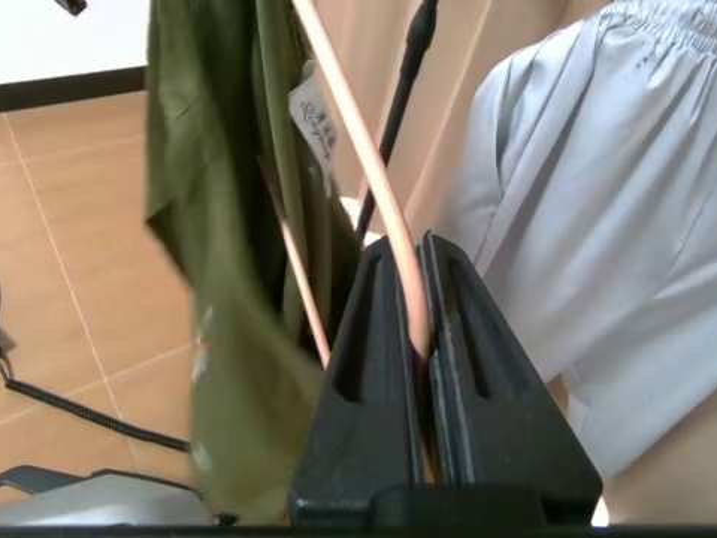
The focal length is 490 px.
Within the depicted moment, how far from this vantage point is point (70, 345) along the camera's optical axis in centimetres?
120.5

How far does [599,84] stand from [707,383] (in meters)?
0.489

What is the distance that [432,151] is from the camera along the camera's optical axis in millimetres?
1068

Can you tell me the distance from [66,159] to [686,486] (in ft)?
6.244

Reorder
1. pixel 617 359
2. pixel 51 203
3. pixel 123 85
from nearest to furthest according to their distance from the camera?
pixel 617 359 < pixel 51 203 < pixel 123 85

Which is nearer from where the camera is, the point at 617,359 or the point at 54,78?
the point at 617,359

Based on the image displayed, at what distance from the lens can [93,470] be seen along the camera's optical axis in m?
1.033

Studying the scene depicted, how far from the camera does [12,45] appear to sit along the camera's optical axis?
166.9 centimetres

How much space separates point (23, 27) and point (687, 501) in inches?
90.70

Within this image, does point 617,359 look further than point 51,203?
No

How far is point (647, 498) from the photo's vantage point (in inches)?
39.49

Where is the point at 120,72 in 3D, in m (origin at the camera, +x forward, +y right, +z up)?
(1.928, -0.934, 0.772)

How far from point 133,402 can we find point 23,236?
0.629m

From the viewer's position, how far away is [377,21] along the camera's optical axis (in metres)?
1.075

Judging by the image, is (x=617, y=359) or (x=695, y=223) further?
(x=617, y=359)

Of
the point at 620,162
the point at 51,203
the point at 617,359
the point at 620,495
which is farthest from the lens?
the point at 51,203

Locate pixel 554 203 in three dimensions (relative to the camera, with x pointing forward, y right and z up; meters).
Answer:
(0.434, 0.179, 0.059)

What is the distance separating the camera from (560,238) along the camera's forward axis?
46.5cm

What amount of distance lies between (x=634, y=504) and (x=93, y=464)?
1175mm

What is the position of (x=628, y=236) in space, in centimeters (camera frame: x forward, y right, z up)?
(46.6, 26.5, 3.2)

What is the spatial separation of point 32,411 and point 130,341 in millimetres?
249

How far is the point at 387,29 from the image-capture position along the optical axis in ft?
3.439

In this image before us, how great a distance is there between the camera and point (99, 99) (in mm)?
1841
